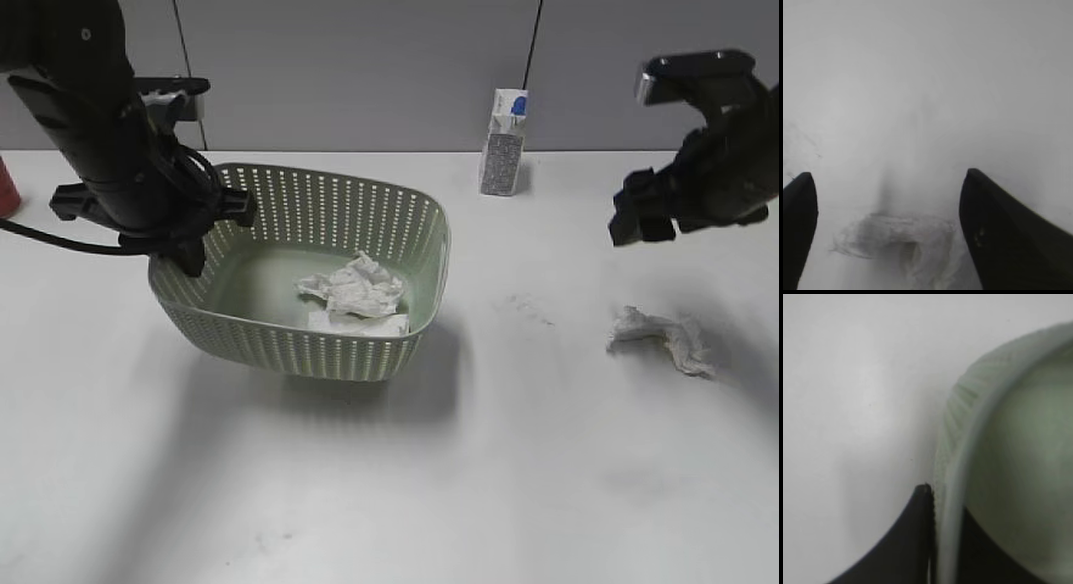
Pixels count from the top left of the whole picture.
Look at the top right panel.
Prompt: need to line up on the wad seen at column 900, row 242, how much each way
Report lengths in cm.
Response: 0.8 cm right and 7.7 cm down should do it.

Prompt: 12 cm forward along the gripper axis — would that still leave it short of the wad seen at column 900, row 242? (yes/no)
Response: No

